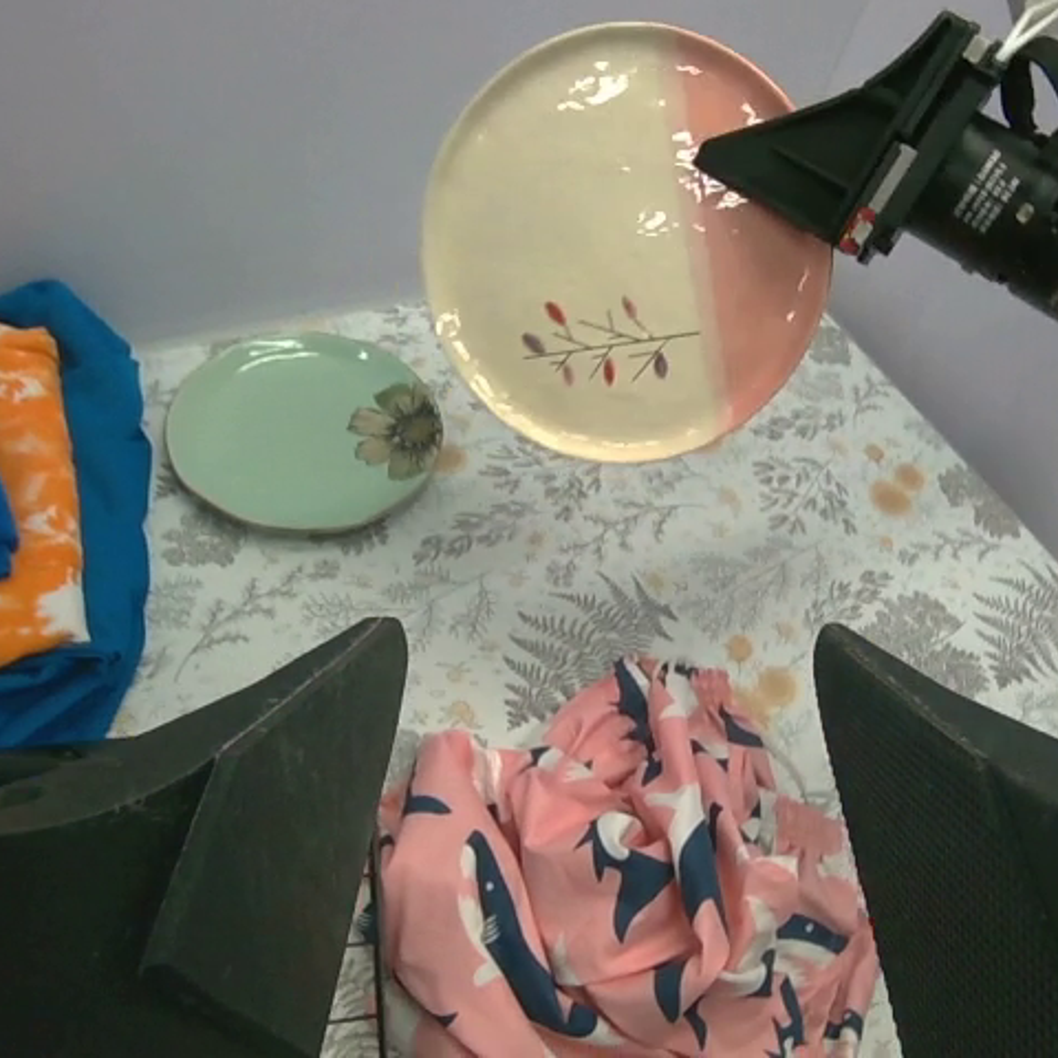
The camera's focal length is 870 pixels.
If you stood in front of the camera facing into its lens, which hand would be on the side of the mint green plate near (298, 430): left or right? Right
To set a cup down right next to the mint green plate near (298, 430), which side of the image should it go on, right or left? Left
